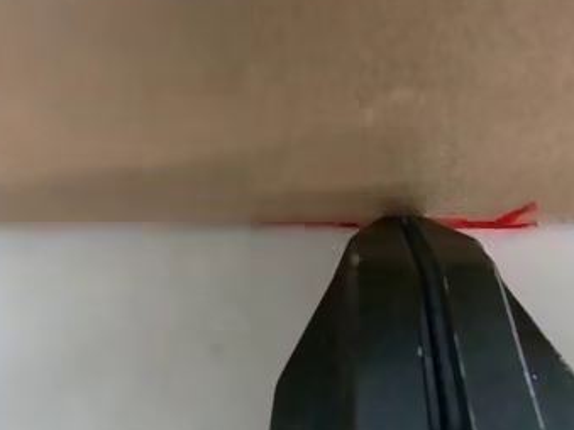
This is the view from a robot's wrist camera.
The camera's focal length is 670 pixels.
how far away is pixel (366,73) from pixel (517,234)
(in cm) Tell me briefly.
Around 4.9 cm, point to point.
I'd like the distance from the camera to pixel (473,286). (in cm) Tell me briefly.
Pixel (473,286) sits about 6.6 cm away.
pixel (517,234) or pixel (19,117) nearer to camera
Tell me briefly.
It looks like pixel (19,117) is nearer.
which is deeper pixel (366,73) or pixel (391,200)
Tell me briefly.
Pixel (391,200) is further.
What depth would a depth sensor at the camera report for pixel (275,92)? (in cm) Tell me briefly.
I'd estimate 6.7 cm.
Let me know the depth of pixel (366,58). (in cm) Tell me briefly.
6.3 cm or so.
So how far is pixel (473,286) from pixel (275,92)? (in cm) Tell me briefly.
Best guess: 2.8 cm.
